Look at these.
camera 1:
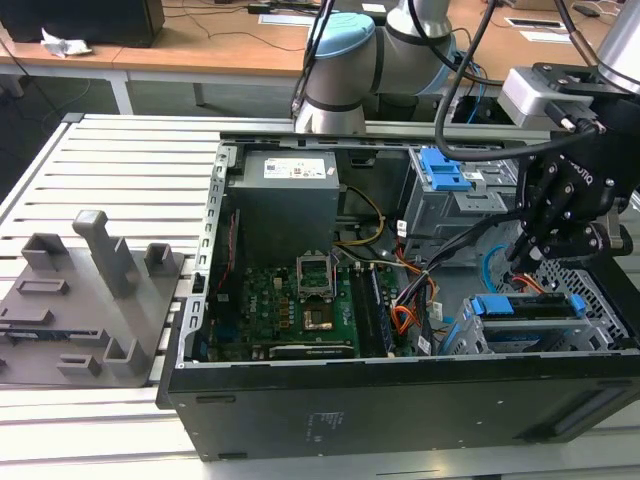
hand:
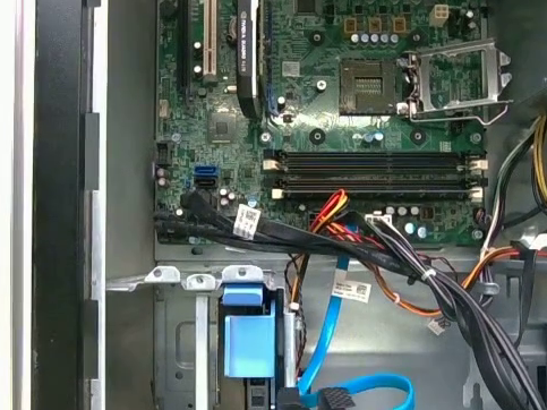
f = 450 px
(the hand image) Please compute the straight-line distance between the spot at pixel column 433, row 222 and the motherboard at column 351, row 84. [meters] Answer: 0.120 m
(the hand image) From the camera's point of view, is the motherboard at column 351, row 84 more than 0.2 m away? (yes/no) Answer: yes
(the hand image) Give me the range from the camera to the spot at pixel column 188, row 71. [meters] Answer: 0.343 m
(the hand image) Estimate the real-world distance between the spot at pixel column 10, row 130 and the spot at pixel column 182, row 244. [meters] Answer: 0.168 m
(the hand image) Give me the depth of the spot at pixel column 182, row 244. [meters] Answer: 0.340 m
